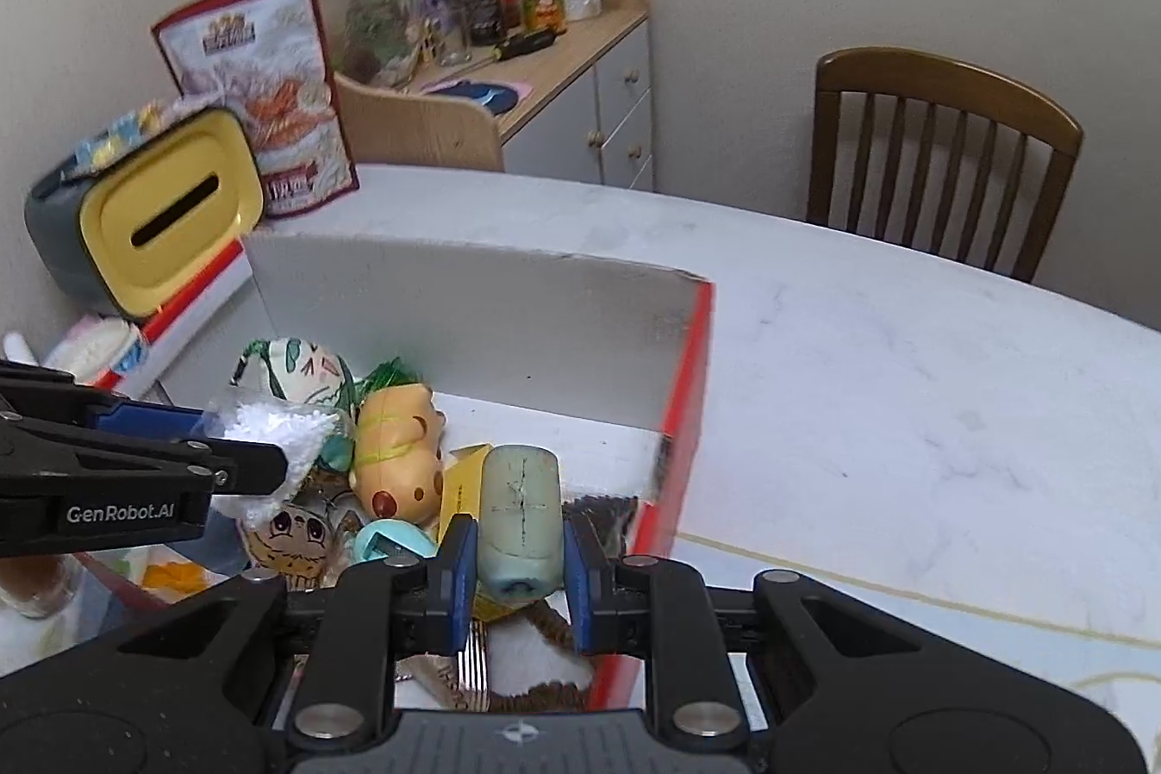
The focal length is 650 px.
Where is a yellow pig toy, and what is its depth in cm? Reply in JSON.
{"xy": [401, 461], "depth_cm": 30.7}
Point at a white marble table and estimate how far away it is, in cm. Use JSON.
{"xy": [956, 423], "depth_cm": 32.4}
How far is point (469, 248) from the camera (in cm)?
31.5
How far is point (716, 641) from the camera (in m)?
0.07
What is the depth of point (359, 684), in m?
0.06
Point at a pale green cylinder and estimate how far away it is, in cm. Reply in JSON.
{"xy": [520, 521], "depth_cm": 14.3}
